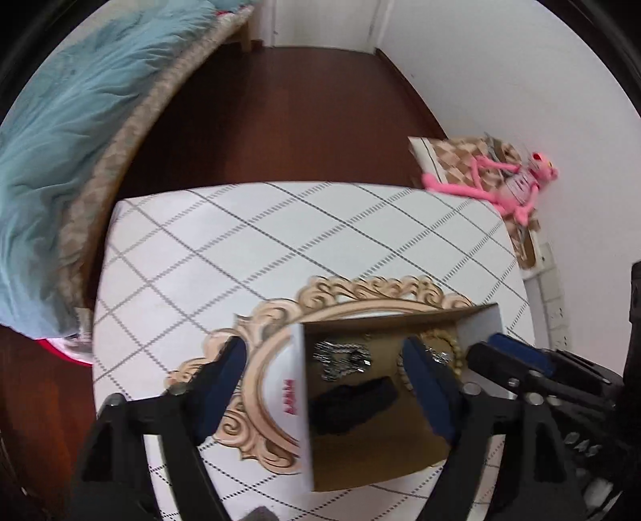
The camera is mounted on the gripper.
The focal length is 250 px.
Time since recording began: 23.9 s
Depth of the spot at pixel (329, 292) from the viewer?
about 23.8 centimetres
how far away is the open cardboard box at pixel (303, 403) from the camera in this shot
about 13.7 centimetres
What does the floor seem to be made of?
Dark reddish-brown wood
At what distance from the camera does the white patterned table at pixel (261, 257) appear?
about 24.2 centimetres
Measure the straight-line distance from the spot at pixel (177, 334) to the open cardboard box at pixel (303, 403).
about 14.7 centimetres
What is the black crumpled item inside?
An open box
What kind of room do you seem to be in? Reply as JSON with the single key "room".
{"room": "bedroom"}
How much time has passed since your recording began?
23.9 s
